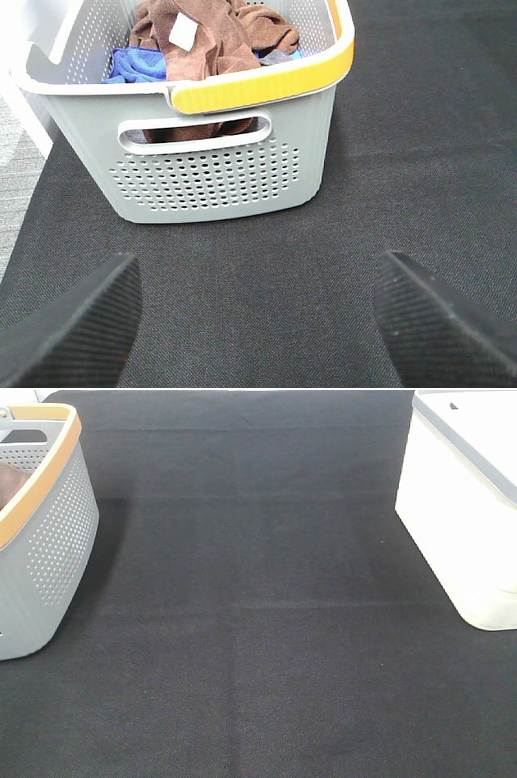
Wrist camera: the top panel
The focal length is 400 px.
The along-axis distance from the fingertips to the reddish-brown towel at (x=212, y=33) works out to 40 cm.
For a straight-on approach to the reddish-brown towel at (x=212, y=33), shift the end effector 5 cm to the left and 6 cm up.
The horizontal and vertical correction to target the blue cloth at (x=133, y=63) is 14 cm to the left and 3 cm up.
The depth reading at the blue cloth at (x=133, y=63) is 48 cm.
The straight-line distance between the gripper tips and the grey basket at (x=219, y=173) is 25 cm.
